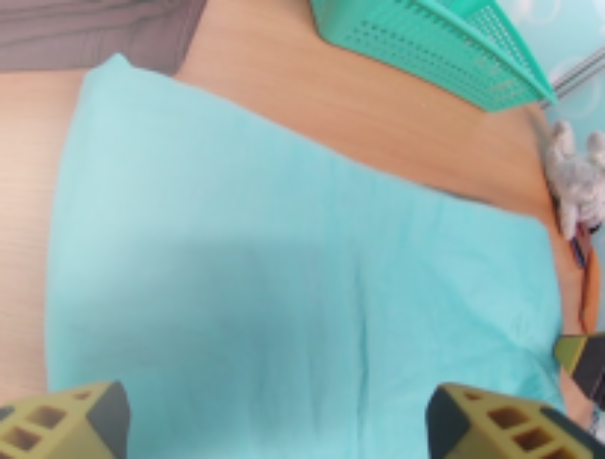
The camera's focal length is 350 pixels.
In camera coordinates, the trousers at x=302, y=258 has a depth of one hundred eighty-nine millimetres.
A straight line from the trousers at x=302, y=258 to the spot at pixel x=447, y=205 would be one hundred twenty-seven millimetres long.
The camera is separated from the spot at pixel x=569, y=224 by four hundred seven millimetres.
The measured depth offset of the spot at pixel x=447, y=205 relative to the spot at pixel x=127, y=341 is one hundred five millimetres.
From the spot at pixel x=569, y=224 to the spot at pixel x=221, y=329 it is five hundred seventeen millimetres.
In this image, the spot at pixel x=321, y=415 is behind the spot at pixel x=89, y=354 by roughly forty millimetres.
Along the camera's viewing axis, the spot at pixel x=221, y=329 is one hundred sixty millimetres out.
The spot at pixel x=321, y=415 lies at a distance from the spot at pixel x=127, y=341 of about one hundred seven millimetres.
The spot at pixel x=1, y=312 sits one hundred twenty-one millimetres from the camera.
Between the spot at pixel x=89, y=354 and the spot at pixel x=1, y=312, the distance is fifty-nine millimetres.
